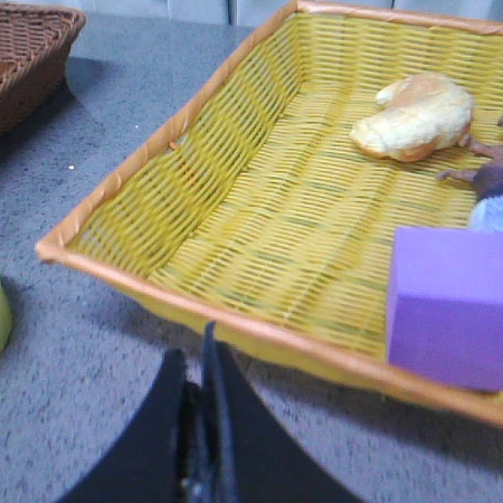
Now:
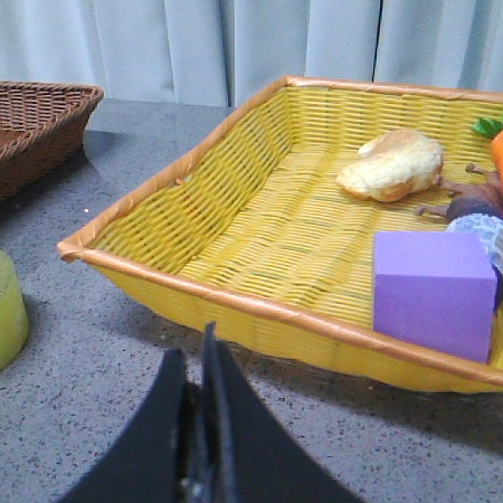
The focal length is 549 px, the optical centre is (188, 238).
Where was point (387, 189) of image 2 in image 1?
[408, 150]
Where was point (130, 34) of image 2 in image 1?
out of view
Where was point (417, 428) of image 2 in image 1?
[432, 449]
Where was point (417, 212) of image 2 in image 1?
[440, 177]
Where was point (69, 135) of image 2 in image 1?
[49, 72]
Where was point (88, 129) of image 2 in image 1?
[71, 56]
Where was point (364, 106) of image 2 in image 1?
[385, 39]
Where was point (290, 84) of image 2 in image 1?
[300, 10]
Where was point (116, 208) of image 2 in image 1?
[102, 191]
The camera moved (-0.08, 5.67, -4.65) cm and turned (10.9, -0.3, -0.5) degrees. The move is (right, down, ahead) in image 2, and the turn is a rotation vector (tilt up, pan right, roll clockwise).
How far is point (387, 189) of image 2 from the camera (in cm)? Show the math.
In image 1: (408, 150)
Lens distortion: small
With the camera's turn undone = (408, 150) rotated by (-10.9, 0.3, 0.5) degrees = (409, 257)
Parallax in y = 257 - 189 = 68 px
Pixels from centre = 257 - 238 = 19 px
Depth = (focal length * move down - pixels from centre * move ahead) / parallax = (549 * 5.67 - 19 * (-4.65)) / 68 = (3112.83 - (-88.35)) / 68 = 3201.18 / 68 = 47.1 cm
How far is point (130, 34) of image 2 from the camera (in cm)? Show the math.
In image 1: out of view, so can't triangulate
Depth ~ 80.3 cm
